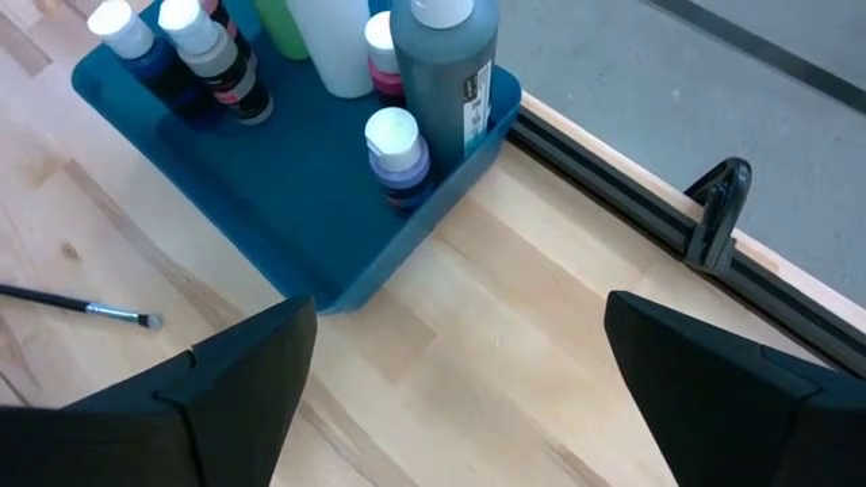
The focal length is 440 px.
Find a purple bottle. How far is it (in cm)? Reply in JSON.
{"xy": [395, 141], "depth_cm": 22.0}
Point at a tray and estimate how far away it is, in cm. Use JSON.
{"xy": [275, 177], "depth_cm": 33.3}
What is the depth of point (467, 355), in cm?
28.3
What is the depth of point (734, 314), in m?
0.276
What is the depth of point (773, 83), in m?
1.244
